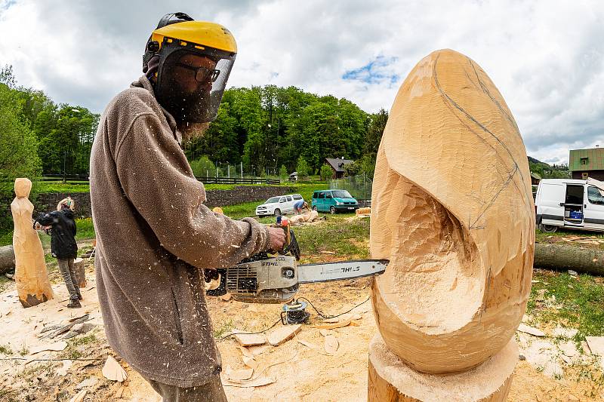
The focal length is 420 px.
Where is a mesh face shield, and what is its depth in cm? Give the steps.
Position in the image: (192, 81)
Endpoints: (187, 121), (196, 46)
Span in pixels = √((196 - 187)² + (121 - 46)²) = 76 px
True span ≈ 23.2 cm
Depth = focal length × true span / span in pixels = 420 × 23.2 / 76 = 128.2 cm
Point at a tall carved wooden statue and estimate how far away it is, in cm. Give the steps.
Position in the image: (450, 237)
Endpoints: (444, 400), (456, 53)
Span in pixels = √((456 - 444)² + (400 - 53)²) = 347 px
True span ≈ 113.9 cm
Depth = focal length × true span / span in pixels = 420 × 113.9 / 347 = 137.9 cm
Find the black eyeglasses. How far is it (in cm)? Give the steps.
Position in the image: (202, 73)
Endpoints: (177, 65), (217, 78)
Span in pixels = √((217 - 177)² + (78 - 65)²) = 42 px
True span ≈ 13.2 cm
Depth = focal length × true span / span in pixels = 420 × 13.2 / 42 = 132.0 cm
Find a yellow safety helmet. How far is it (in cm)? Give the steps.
Position in the image: (176, 70)
Endpoints: (185, 13), (195, 122)
Span in pixels = √((195 - 185)² + (122 - 13)²) = 109 px
True span ≈ 32.8 cm
Depth = focal length × true span / span in pixels = 420 × 32.8 / 109 = 126.4 cm
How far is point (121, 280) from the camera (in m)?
1.151
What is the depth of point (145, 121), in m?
1.065
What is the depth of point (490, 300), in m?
1.281
